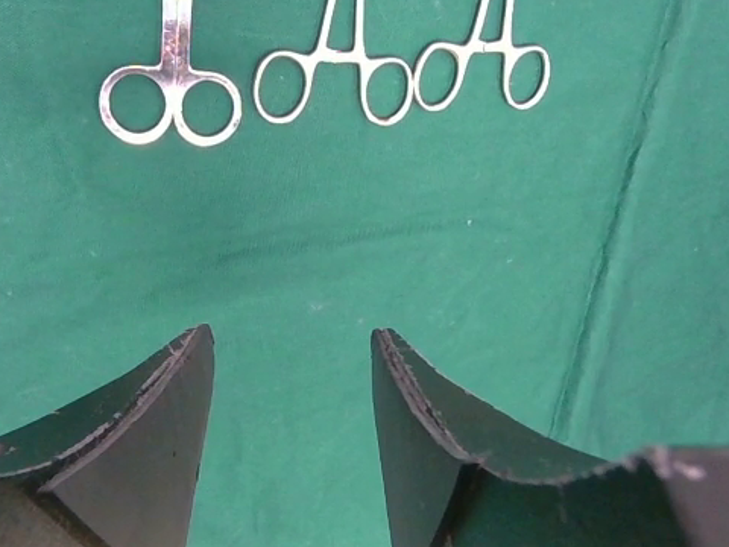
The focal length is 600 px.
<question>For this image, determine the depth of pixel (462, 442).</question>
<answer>I'd estimate 79 millimetres.</answer>
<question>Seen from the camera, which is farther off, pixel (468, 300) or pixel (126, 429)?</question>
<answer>Pixel (468, 300), by depth.</answer>
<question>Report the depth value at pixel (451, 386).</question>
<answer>It's 105 millimetres away.</answer>
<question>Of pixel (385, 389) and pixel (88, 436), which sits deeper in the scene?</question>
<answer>Farther: pixel (385, 389)</answer>
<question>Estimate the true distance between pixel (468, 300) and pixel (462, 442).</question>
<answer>About 256 millimetres.</answer>
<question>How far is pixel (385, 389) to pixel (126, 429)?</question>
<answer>roughly 57 millimetres</answer>
